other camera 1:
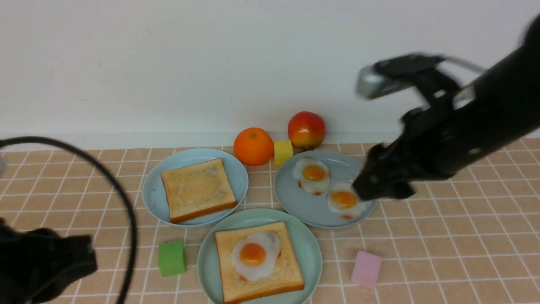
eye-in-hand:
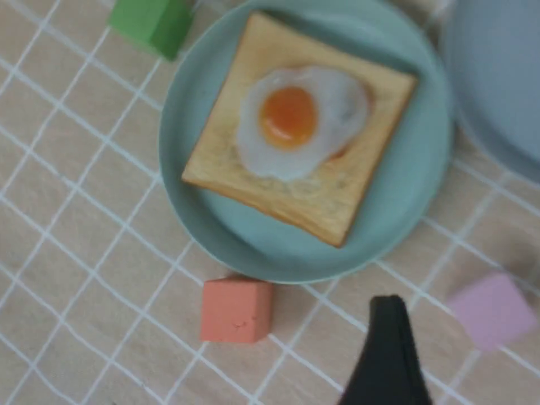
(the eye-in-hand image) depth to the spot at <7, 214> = 39.9 cm.
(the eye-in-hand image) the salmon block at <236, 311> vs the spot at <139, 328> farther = The spot at <139, 328>.
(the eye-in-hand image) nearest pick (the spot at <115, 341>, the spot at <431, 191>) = The spot at <431, 191>.
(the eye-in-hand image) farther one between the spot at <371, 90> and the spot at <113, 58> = The spot at <113, 58>.
